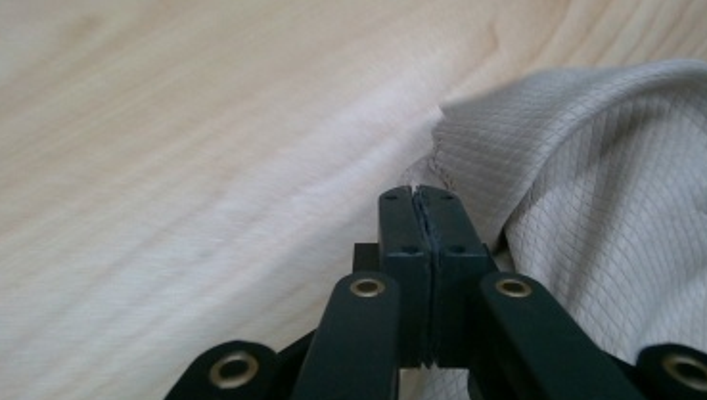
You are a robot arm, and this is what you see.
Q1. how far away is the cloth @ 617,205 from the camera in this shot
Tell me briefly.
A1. In camera coordinates, the cloth @ 617,205 has a depth of 0.095 metres.

